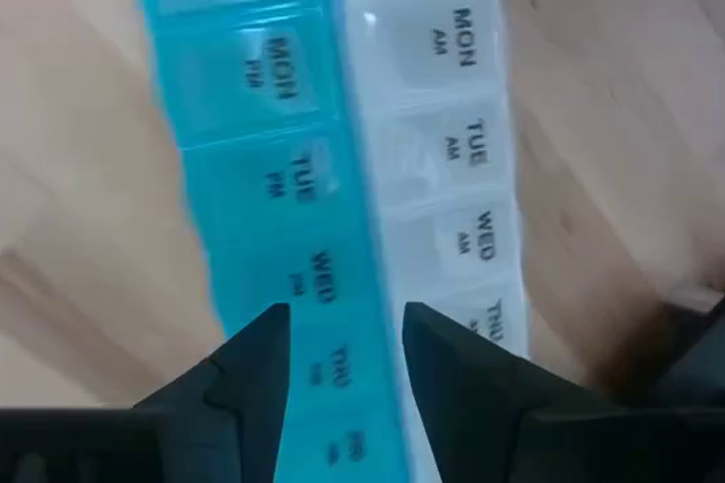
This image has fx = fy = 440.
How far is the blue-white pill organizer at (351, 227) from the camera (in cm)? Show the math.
True span ≈ 8.5 cm
Edge pixels: (206, 247), (517, 222)
Apparent span = sqrt((517 - 206)^2 + (247 - 222)^2) = 312 px
Depth = focal length * true span / apparent span = 440 * 8.5 / 312 = 12.0 cm
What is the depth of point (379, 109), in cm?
10.7
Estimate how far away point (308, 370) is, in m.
0.12
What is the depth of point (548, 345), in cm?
16.8
